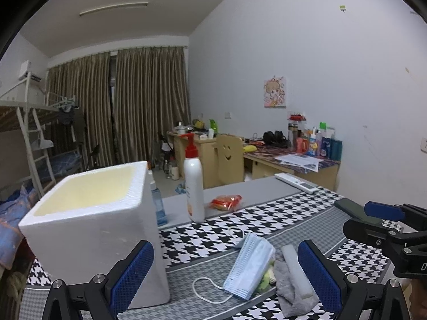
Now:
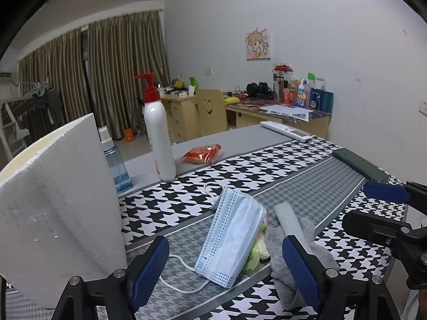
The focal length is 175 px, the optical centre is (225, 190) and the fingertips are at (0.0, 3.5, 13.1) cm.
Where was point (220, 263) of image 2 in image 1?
[242, 282]
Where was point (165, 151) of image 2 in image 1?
[199, 198]
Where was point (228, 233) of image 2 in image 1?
[249, 263]
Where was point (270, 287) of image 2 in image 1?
[275, 302]
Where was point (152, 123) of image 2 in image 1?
[191, 175]
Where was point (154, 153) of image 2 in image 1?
[189, 199]
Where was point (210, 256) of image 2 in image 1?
[235, 278]
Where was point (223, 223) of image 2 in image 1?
[246, 256]
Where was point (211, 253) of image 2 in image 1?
[236, 276]
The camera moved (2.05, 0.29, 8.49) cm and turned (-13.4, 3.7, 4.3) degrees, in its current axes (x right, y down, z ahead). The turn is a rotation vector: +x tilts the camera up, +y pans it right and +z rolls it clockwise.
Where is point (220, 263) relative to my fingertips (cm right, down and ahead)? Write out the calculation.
Same point in image 1: (242, 282)
Lens distortion: too large to triangulate
Depth: about 15.5 cm
Right of the camera: about -0.5 cm
Down from the camera: about 6.9 cm
Offset = (right, down, depth) - fingertips = (-0.5, 6.9, 15.5) - (0.0, 3.5, 13.1) = (-0.5, 3.4, 2.4) cm
If I closed now, would that point be between the fingertips? no
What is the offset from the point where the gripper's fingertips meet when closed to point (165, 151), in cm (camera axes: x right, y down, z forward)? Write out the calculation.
Same point in image 1: (199, 198)
Lens distortion: too large to triangulate
Depth: about 27.9 cm
Right of the camera: about -10.1 cm
Down from the camera: about -6.7 cm
Offset = (right, down, depth) - fingertips = (-10.1, -6.7, 27.9) - (0.0, 3.5, 13.1) = (-10.1, -10.2, 14.8) cm
If I closed now, would that point be between the fingertips? no
